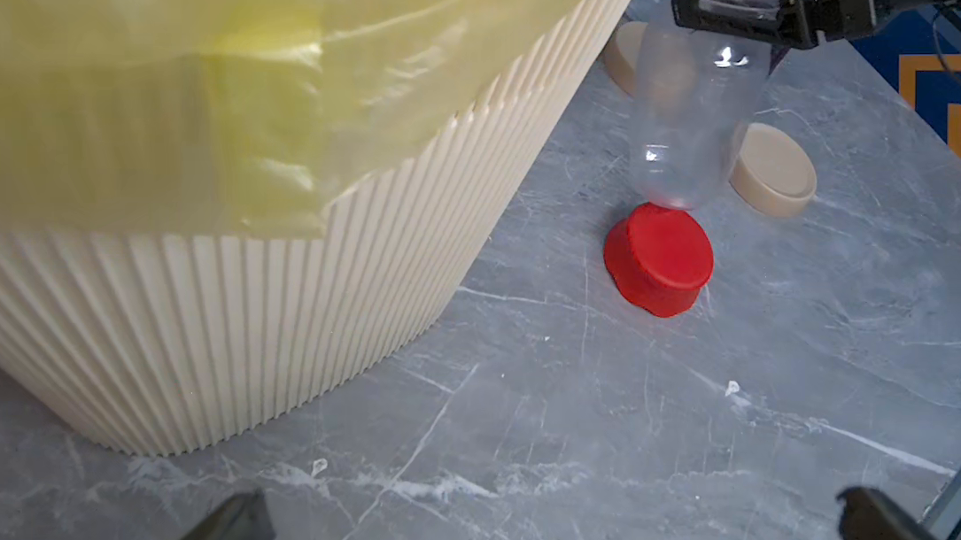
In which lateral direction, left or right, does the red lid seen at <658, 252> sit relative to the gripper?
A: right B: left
A
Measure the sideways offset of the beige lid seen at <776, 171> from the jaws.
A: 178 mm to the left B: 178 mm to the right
B
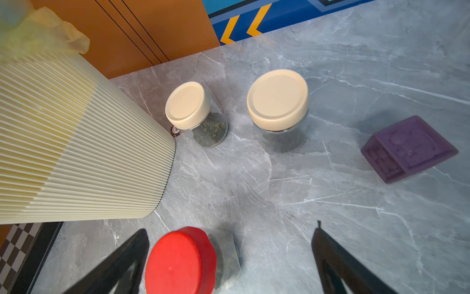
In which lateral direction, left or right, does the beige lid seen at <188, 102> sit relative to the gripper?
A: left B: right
A
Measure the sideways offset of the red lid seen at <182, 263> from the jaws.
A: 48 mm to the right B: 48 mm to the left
B
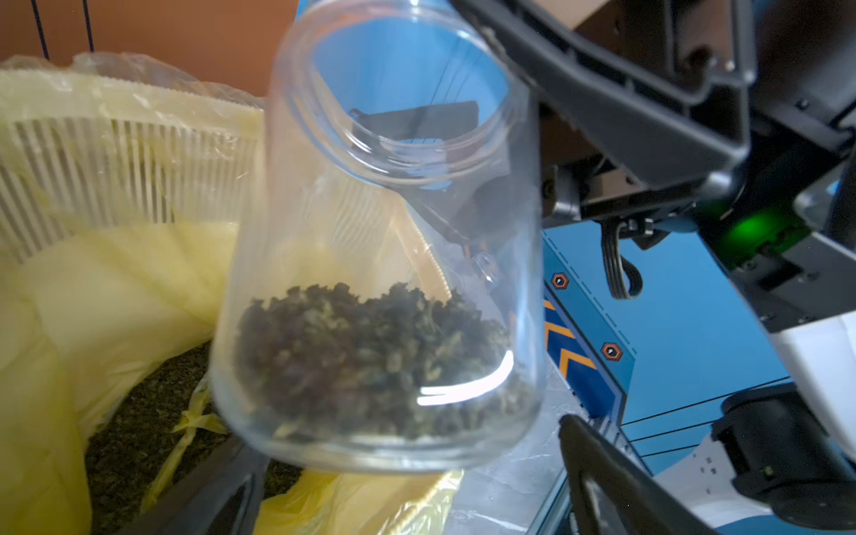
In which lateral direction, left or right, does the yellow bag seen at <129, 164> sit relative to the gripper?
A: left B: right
A
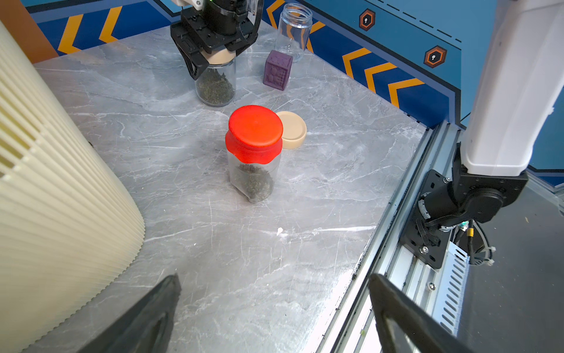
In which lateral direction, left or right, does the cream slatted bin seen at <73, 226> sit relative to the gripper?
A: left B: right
A
